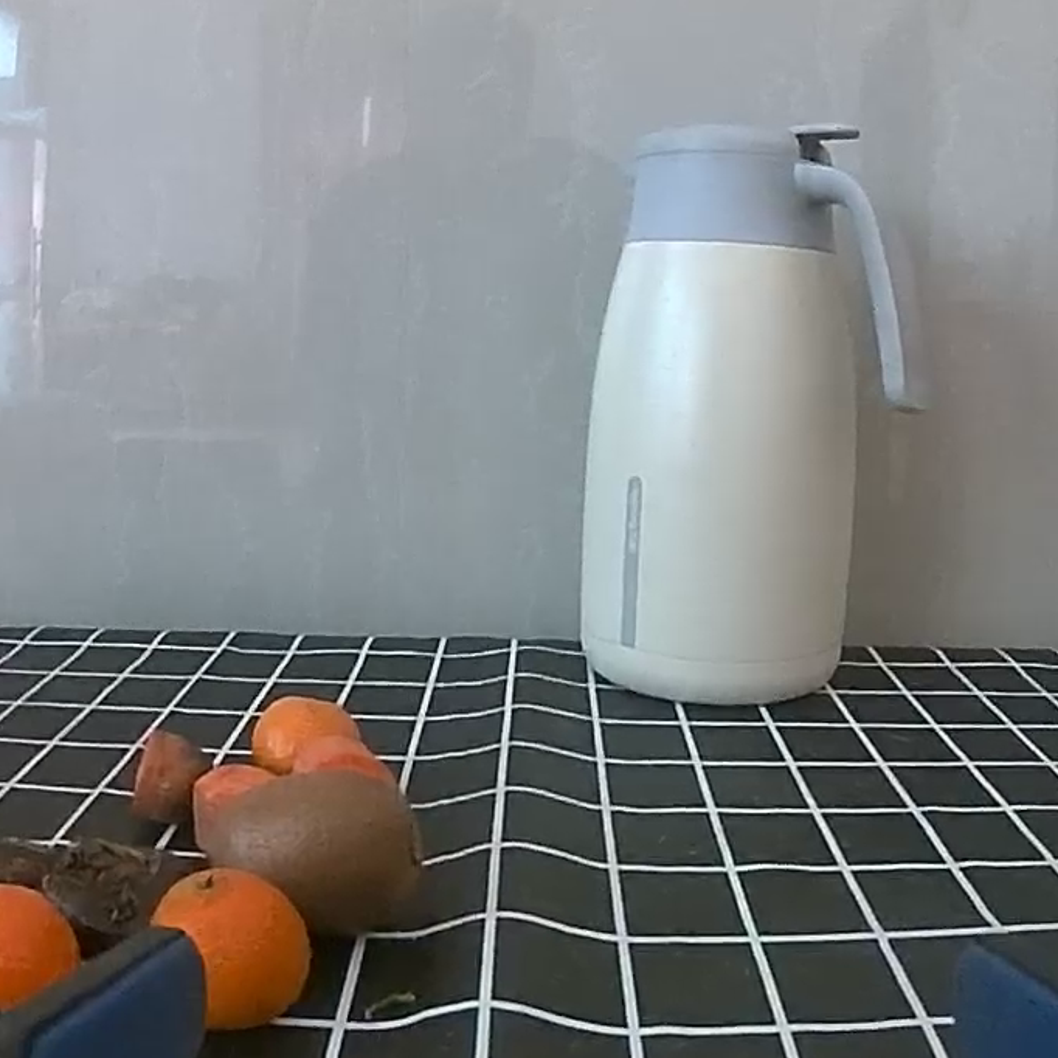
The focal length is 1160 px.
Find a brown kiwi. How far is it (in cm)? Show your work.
Location: (331, 836)
Edge pixels: (205, 854), (419, 854)
Size in the image = 419 - 205 = 214 px
Physical size ≈ 6.0 cm
Depth = focal length * physical size / size in the image = 1160 * 6.0 / 214 = 32.5 cm
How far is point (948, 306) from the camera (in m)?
0.588
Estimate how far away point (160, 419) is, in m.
0.598
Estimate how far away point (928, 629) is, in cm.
63.3
